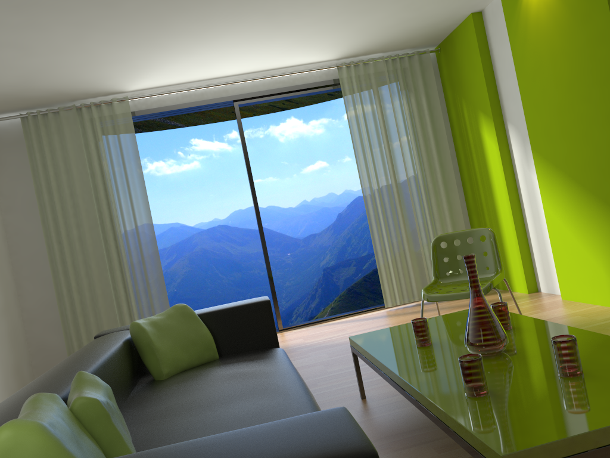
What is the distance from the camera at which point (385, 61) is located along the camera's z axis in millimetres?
5565

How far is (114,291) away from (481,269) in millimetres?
3418

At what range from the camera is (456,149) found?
18.7 ft

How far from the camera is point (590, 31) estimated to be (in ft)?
11.4

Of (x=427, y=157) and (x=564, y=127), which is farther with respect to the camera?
(x=427, y=157)

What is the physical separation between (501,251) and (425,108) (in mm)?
1680

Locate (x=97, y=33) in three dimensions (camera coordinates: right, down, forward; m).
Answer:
(-1.47, -1.39, 3.75)

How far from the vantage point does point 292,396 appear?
2019mm

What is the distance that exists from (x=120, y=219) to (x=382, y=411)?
3.45 m

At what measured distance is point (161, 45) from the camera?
419 centimetres

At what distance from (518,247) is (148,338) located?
354 centimetres

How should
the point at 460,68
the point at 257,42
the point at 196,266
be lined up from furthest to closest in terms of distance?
the point at 196,266 → the point at 460,68 → the point at 257,42

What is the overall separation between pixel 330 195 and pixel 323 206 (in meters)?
0.28

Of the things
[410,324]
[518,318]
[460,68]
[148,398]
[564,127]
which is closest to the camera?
[148,398]

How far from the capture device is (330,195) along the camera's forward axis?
38.3ft

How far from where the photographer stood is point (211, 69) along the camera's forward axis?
16.3 feet

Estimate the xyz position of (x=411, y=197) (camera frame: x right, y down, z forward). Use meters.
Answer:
(1.11, -0.33, 5.50)

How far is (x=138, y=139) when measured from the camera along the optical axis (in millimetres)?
11086

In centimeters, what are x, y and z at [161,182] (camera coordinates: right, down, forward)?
(-303, -99, 1119)

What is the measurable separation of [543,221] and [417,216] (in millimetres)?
1314

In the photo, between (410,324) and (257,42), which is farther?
(257,42)

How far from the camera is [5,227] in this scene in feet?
16.7

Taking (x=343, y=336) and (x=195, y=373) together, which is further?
(x=343, y=336)
